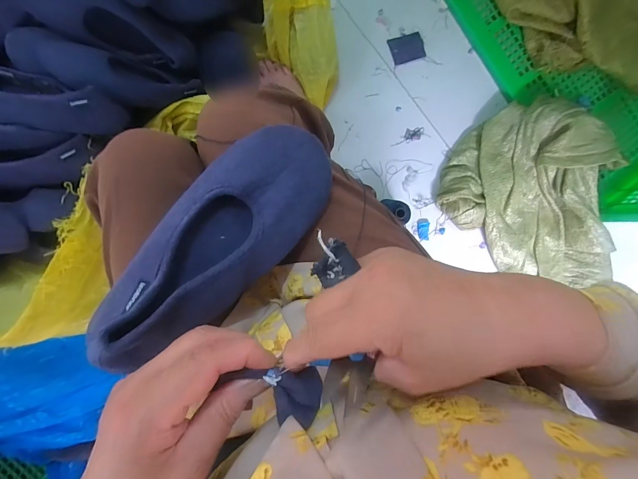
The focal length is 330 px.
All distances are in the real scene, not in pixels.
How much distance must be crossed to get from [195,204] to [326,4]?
60.2 cm

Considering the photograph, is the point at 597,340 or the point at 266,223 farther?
the point at 266,223

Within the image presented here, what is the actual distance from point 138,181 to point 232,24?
22.61 inches

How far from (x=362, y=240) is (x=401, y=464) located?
0.186m

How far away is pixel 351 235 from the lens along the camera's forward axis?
30.8 cm

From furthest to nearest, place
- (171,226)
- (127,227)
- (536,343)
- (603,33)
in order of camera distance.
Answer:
(603,33), (127,227), (171,226), (536,343)

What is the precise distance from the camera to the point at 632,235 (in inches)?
45.56

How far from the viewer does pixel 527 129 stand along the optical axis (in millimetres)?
742

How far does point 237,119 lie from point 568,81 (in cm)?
86.7

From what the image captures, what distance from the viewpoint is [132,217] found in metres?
0.304

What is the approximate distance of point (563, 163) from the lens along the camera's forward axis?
73.7cm

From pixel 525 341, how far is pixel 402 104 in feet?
2.385

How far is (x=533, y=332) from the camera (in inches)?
6.69

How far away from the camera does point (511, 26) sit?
76.9 centimetres

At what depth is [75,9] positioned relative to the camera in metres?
0.515

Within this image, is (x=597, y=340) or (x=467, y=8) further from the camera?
(x=467, y=8)

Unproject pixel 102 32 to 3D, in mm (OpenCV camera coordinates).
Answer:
(-358, -342, 548)

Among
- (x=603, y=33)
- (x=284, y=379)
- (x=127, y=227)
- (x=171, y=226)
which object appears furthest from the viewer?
(x=603, y=33)

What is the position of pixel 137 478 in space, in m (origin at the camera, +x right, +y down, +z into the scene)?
(-0.087, 0.115, 0.160)

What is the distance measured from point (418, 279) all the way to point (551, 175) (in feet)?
2.560

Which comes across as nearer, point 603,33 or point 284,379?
point 284,379

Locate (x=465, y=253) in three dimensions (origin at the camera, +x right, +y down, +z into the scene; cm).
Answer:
(36.6, 3.6, 83.0)

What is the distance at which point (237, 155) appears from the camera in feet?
0.954
